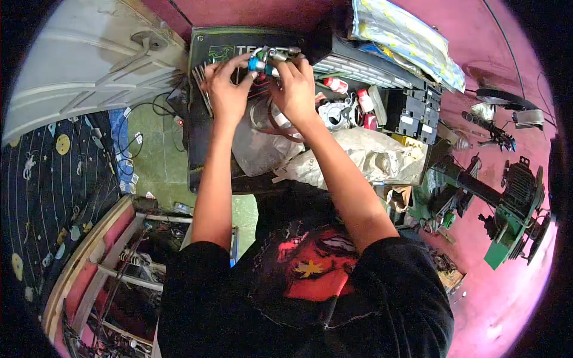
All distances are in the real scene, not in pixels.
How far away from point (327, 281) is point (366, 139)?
1.285 ft

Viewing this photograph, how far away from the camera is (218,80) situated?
0.904 ft

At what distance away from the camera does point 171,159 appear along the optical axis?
1.193m

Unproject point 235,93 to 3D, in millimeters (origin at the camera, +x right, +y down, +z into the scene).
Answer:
(-83, -156, 302)

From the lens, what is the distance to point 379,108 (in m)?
0.493

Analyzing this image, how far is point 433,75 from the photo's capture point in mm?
250

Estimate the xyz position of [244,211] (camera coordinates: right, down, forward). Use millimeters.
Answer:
(-305, 262, 1473)

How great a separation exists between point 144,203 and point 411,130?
1.751 metres

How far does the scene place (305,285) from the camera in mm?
231

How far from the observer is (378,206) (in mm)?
301

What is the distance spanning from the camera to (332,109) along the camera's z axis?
481 mm

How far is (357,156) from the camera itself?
531 millimetres

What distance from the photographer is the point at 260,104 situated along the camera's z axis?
0.476 m

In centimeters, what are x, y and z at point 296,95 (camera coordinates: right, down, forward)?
(2.8, -15.4, 31.2)
